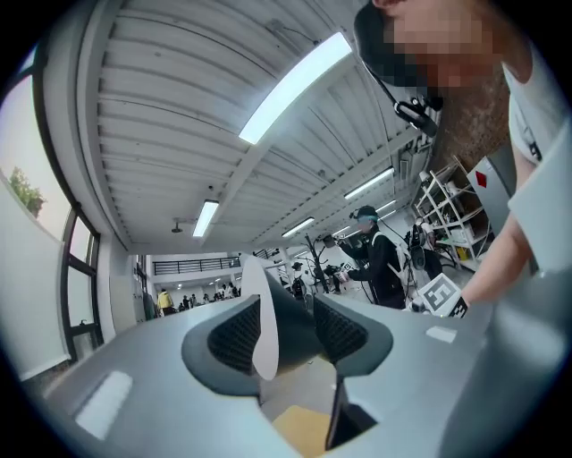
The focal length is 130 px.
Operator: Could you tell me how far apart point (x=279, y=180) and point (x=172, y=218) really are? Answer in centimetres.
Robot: 217.5 cm
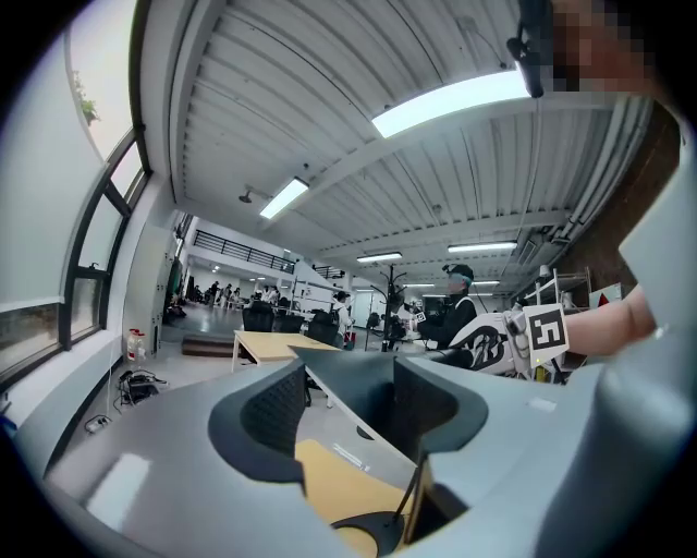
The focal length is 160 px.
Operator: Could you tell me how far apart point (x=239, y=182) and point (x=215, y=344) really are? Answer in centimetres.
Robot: 292.3 cm
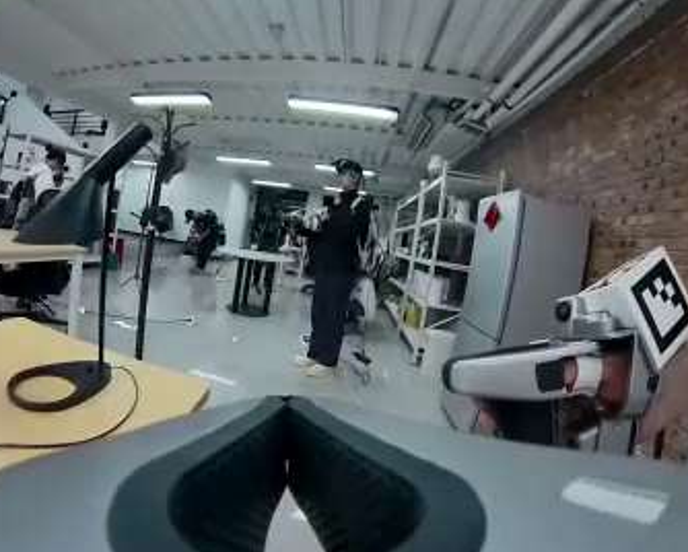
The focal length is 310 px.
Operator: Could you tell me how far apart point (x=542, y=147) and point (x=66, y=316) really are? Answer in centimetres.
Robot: 427.2 cm
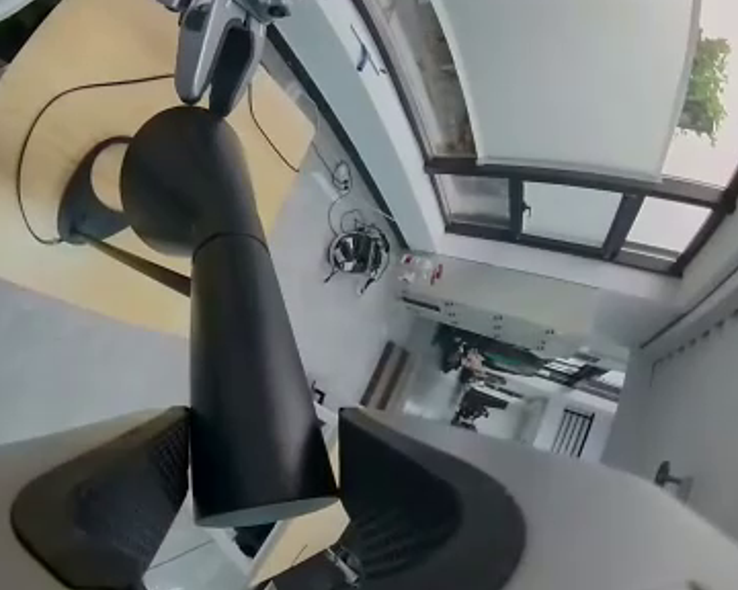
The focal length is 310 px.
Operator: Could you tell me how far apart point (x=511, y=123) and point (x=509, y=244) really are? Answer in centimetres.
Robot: 126.1 cm
